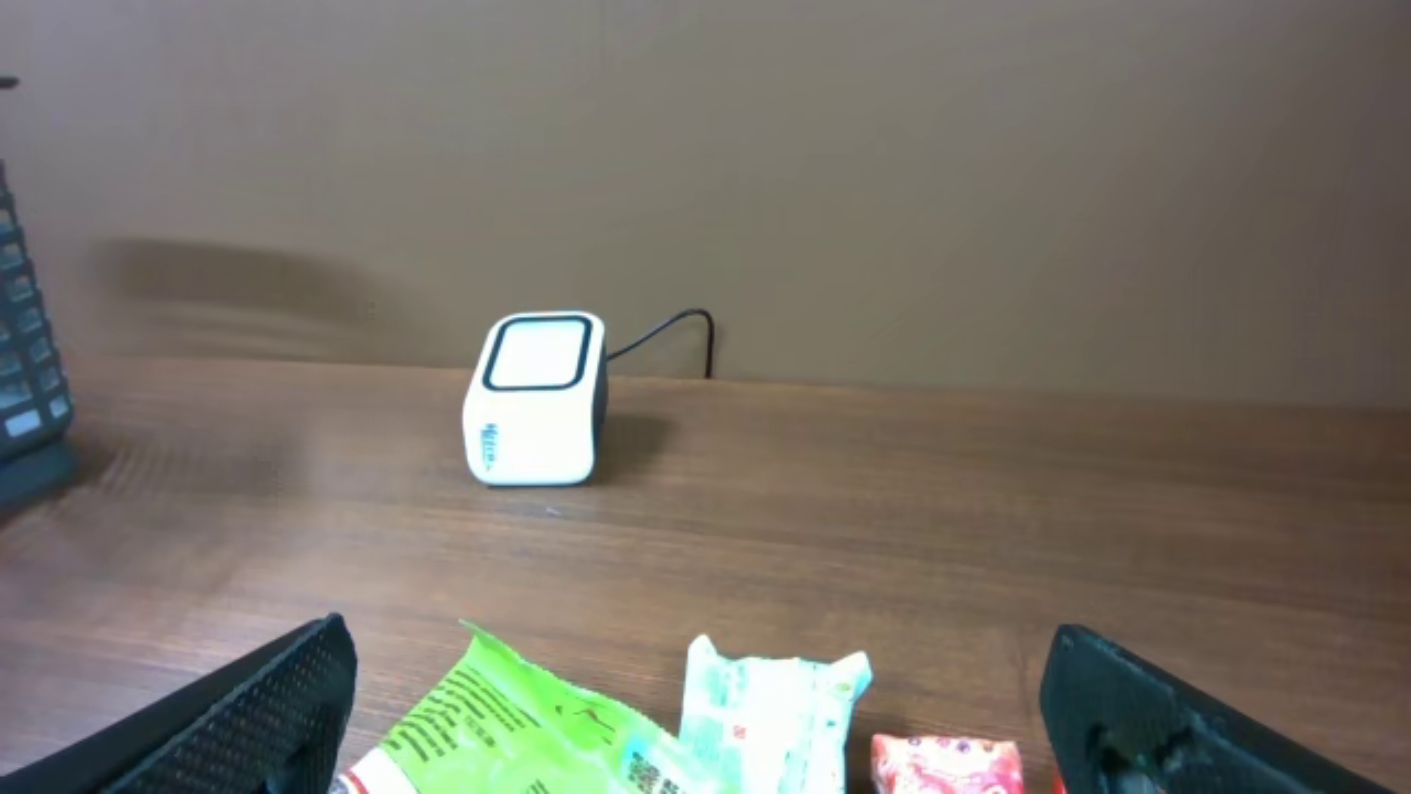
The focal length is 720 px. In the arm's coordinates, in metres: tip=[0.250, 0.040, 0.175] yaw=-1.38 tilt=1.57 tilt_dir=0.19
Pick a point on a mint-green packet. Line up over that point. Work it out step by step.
Mint-green packet: at (512, 731)
Spot straight below the gripper: below the image
Gap right in the image: about -0.075 m
Gap up in the image: about 0.113 m
Image right, in the arm's axes = (cos(yaw), sin(yaw)) = (cos(-1.38), sin(-1.38)) = (0.190, -0.982)
Image up, in the arm's axes = (-sin(yaw), cos(yaw)) = (0.982, 0.190)
Move = gap right * image right + gap up * image up = -0.075 * (0.190, -0.982) + 0.113 * (0.982, 0.190) = (0.097, 0.095) m
Target = tip + move = (0.250, 0.040) + (0.097, 0.095) = (0.347, 0.135) m
Distance to move = sqrt(0.097^2 + 0.095^2) = 0.136 m
Lined up before the move (within 0.02 m)? 0.136 >= 0.02, so no
